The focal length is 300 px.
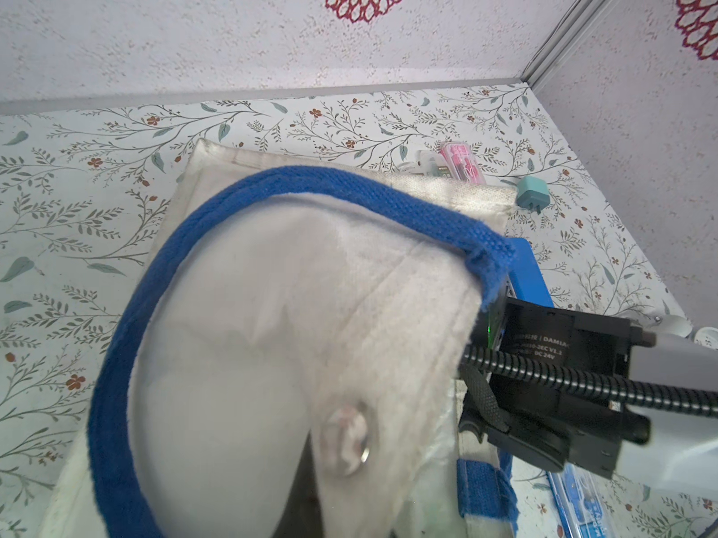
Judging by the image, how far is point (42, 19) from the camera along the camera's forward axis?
308mm

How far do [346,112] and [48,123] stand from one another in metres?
0.399

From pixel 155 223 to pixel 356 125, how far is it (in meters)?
0.322

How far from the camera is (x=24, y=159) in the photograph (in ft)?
1.058

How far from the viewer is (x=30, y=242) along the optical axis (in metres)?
0.296

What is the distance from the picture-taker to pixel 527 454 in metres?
0.169

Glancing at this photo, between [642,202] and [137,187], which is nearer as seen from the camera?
[137,187]

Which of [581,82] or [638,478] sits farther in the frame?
[581,82]

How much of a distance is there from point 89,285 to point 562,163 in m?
0.751

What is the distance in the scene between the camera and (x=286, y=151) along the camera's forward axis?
43.0 centimetres

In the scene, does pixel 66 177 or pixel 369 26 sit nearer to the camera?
pixel 66 177

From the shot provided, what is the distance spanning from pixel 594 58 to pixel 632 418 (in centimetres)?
73.3

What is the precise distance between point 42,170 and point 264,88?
1.038ft

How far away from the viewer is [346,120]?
48.1cm

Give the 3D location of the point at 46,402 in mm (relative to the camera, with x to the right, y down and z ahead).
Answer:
(-287, 116, 256)

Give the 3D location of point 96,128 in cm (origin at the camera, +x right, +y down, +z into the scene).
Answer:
(-33.9, -17.0, 36.2)

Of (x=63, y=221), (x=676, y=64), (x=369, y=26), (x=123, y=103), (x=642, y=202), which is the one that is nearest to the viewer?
(x=63, y=221)

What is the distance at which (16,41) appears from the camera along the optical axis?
0.313 m

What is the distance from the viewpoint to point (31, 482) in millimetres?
235

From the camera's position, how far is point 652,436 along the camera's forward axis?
147 mm

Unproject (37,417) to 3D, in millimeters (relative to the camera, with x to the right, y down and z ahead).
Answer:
(-290, 126, 251)

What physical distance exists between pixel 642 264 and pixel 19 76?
945 mm

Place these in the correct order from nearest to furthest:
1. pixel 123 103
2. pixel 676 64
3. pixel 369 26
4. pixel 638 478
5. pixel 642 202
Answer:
pixel 638 478 < pixel 123 103 < pixel 369 26 < pixel 676 64 < pixel 642 202
